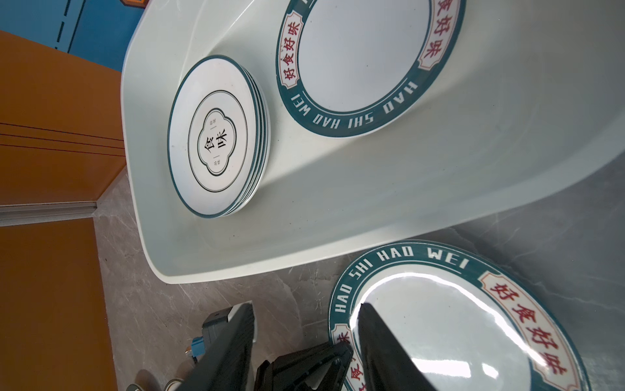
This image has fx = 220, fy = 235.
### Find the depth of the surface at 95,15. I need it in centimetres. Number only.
27.9

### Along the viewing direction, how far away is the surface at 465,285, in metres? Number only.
0.174

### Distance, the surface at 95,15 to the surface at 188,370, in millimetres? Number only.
548

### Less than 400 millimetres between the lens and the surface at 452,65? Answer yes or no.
yes

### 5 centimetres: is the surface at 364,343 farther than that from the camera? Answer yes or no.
yes

